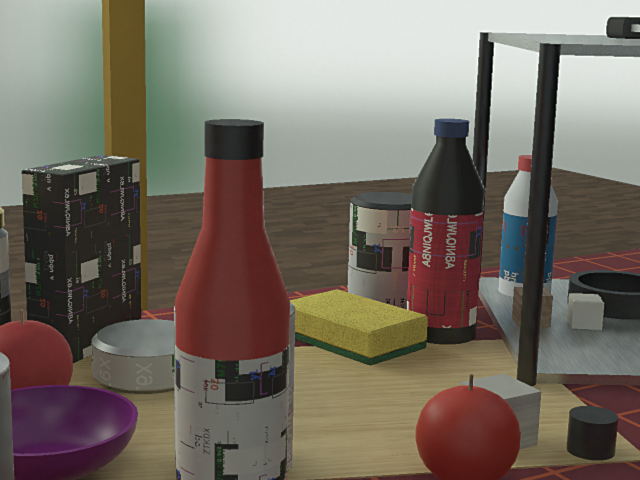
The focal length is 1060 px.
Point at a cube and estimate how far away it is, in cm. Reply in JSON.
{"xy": [585, 311], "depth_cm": 94.9}
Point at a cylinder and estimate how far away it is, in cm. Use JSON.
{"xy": [592, 433], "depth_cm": 69.5}
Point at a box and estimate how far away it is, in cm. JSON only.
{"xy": [82, 246], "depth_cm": 85.0}
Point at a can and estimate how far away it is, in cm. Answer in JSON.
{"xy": [380, 246], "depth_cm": 99.0}
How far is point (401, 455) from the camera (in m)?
0.699
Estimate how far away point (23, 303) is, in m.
3.593
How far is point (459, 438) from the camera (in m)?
0.628
